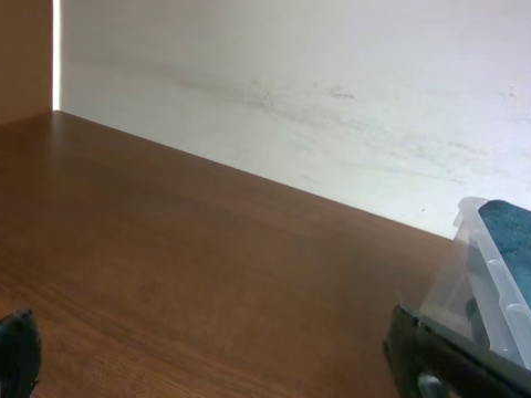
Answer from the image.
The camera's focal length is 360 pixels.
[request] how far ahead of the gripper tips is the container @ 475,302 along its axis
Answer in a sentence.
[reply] Only counting the approach direction, the container @ 475,302 is forward of the fingertip plane by 4.6 in.
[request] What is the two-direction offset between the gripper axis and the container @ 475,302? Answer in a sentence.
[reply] In gripper coordinates, pointing the fingers straight at the container @ 475,302 calls for a shift of 6.9 in to the right and 3.8 in down.
